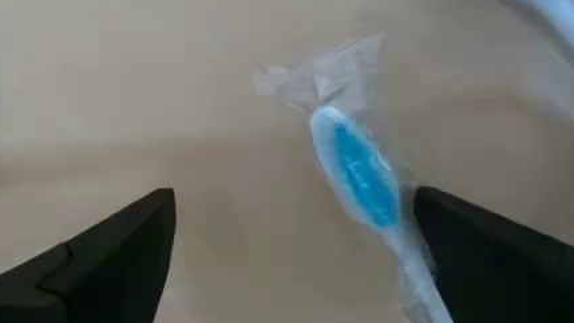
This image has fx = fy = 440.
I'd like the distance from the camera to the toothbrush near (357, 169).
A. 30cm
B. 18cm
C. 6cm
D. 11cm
D
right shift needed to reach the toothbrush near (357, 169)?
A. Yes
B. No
A
